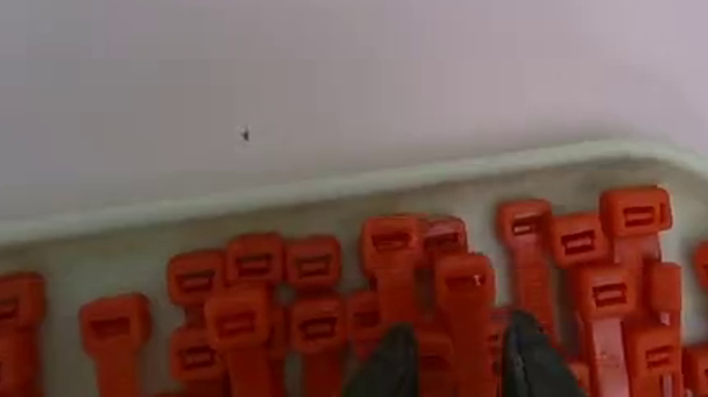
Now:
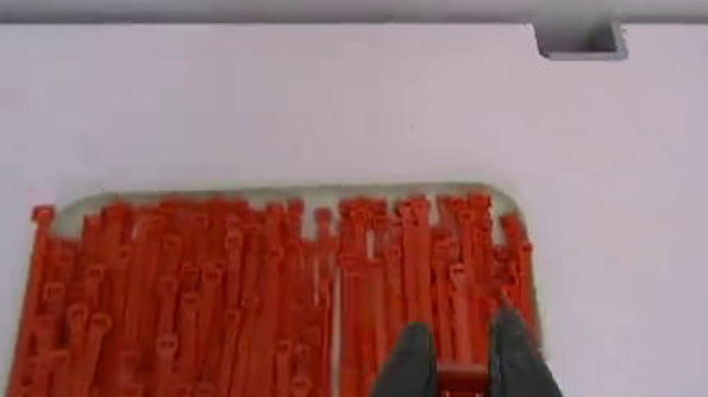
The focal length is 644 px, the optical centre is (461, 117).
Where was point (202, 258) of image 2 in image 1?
out of view
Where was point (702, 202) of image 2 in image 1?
out of view
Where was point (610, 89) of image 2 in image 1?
out of view
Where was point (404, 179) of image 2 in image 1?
[391, 146]
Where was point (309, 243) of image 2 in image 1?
out of view
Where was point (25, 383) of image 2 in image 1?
out of view
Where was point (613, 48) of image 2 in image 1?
out of view
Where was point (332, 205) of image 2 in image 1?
[152, 274]
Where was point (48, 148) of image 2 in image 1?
out of view
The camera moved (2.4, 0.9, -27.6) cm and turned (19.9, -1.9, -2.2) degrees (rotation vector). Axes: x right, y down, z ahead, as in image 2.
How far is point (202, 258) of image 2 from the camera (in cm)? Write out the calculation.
Match in image 1: out of view, so can't triangulate
Depth by eye ≈ 34.0 cm
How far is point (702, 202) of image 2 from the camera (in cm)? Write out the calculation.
Match in image 1: out of view, so can't triangulate
Depth by eye ≈ 41.5 cm
